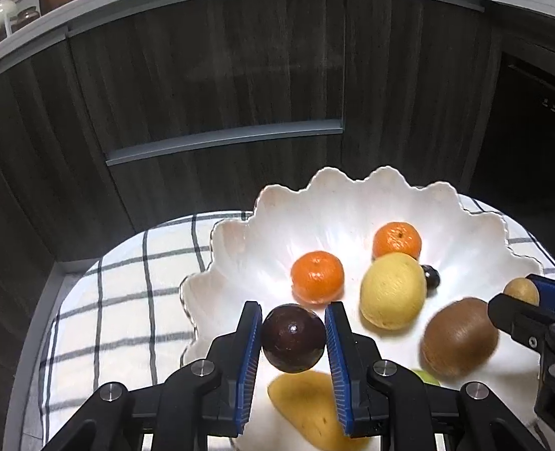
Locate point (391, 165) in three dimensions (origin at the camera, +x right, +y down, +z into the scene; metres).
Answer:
(0.302, -0.162, 0.771)

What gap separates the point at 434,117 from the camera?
680mm

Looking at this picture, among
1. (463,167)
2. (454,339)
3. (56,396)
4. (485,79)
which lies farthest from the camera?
(463,167)

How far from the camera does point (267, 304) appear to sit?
0.855 feet

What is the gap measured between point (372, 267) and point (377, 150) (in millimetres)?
585

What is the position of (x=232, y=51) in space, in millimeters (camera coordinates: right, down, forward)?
(-95, -357, 556)

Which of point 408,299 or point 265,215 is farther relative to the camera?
point 265,215

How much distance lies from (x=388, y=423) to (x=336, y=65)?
26.41 inches

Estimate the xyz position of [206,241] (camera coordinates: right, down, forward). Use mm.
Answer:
(-81, 18, 344)

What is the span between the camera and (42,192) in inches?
27.63

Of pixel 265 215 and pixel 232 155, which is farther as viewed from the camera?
pixel 232 155

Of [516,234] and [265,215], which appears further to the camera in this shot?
[516,234]

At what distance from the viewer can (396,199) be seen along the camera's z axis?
0.298 metres

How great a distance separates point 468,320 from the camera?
18.0 centimetres

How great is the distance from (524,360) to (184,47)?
0.709 meters

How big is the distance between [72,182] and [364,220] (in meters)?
0.766

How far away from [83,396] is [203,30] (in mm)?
625

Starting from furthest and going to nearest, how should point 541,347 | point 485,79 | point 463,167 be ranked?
point 463,167
point 485,79
point 541,347

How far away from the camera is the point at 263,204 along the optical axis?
0.926 feet

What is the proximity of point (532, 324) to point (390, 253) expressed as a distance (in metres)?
0.145

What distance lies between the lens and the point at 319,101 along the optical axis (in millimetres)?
651

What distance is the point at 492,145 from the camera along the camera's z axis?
64.7 cm

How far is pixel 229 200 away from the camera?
31.60 inches
